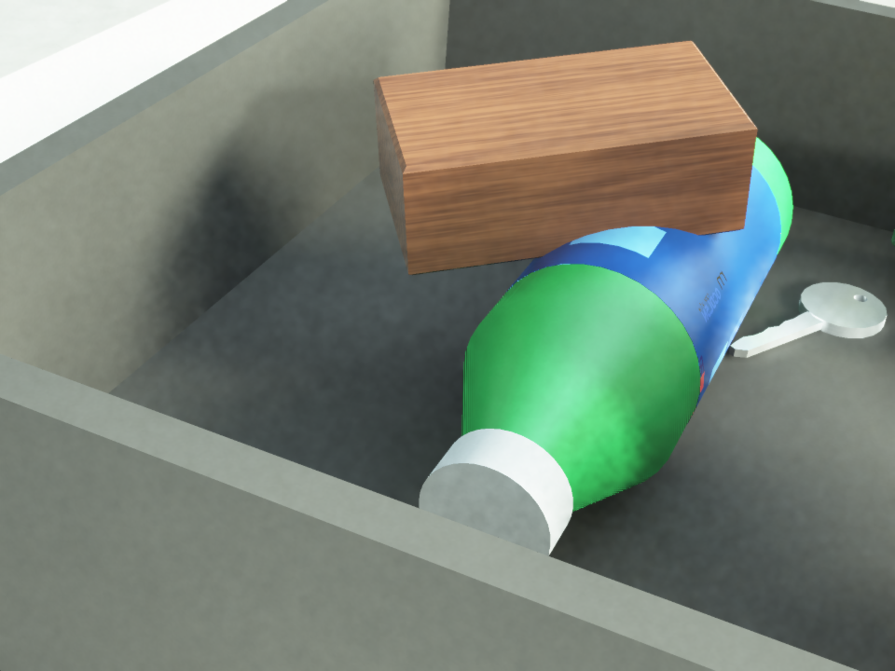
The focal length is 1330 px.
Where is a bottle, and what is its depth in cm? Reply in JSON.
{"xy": [599, 366], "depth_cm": 29.1}
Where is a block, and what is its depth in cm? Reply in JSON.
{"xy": [559, 153], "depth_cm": 31.2}
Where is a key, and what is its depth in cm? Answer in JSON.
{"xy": [823, 315], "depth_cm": 39.8}
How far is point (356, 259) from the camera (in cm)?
41.3
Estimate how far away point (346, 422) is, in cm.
34.5
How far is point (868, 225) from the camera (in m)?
0.455
